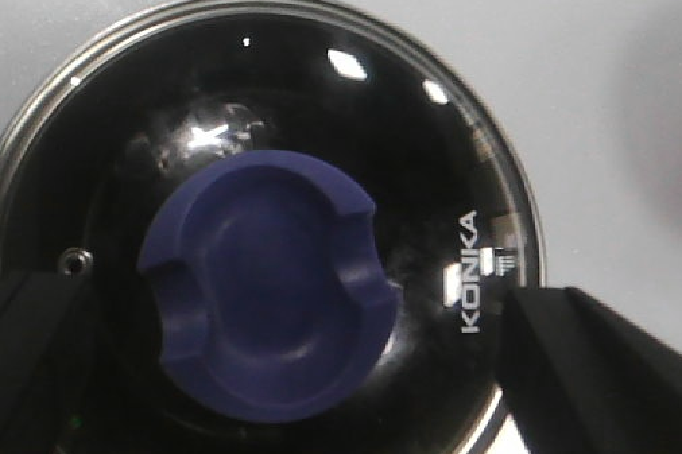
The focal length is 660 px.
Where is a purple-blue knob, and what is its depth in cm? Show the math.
Pixel: (268, 286)
Edges: (232, 156), (305, 418)
Apparent size = √((305 − 232)² + (418 − 156)²) = 272 px
Actual size ≈ 6.0 cm
Distance = focal length × actual size / apparent size = 660 × 6.0 / 272 = 14.6 cm
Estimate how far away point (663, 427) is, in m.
0.077
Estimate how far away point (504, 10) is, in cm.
30.5
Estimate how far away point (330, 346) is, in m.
0.150
